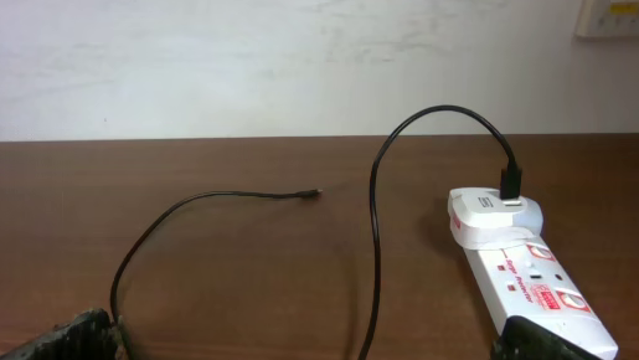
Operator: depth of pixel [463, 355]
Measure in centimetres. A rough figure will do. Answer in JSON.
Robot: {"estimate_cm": 28}
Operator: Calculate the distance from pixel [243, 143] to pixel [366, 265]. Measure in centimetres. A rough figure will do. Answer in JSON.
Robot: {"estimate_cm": 32}
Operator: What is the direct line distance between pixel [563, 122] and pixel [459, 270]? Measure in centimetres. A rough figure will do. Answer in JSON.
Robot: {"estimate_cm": 38}
